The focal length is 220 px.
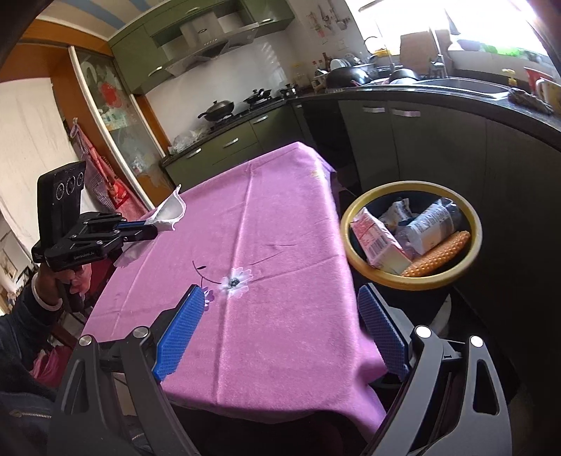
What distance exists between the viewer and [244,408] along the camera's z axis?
0.140 meters

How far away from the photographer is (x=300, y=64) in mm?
1864

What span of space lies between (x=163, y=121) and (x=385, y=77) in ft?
7.168

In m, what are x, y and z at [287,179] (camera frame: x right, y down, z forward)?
(0.018, -0.111, 0.452)

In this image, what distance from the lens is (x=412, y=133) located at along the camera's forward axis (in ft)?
1.853

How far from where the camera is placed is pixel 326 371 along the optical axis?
0.145 meters

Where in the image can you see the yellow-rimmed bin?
(354, 210)

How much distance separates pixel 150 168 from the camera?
1530 millimetres

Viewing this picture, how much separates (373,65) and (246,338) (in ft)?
5.306

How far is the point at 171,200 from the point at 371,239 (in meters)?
0.252

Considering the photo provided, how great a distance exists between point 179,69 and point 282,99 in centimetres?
110.9

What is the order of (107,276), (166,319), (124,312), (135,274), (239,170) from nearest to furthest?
(166,319)
(124,312)
(135,274)
(239,170)
(107,276)

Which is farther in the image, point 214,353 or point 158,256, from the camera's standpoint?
point 158,256

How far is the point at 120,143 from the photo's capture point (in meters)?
1.168

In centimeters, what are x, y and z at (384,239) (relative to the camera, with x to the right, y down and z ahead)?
(13.3, 1.0, 25.0)

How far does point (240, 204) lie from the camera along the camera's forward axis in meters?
0.447

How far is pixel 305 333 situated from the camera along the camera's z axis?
181 mm

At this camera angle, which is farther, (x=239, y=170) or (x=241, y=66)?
(x=241, y=66)
